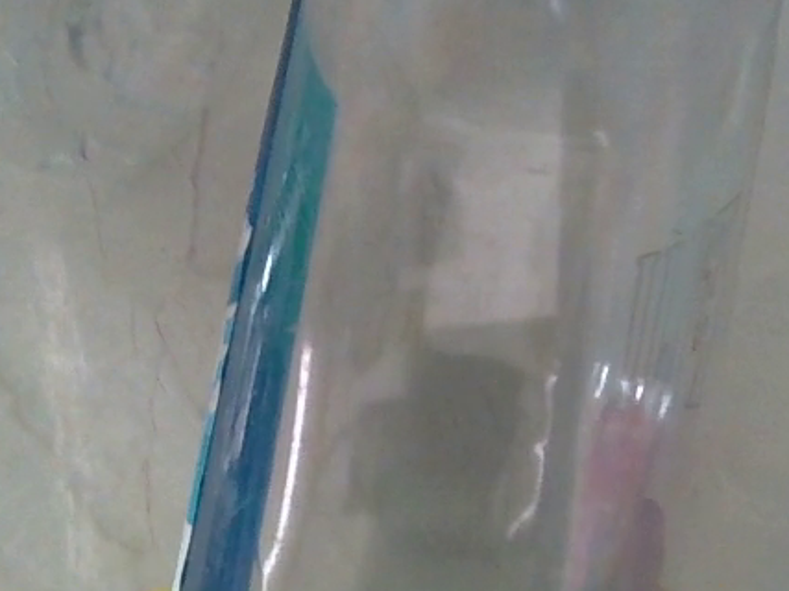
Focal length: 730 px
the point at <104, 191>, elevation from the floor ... 0.000 metres
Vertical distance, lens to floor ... 0.126 metres
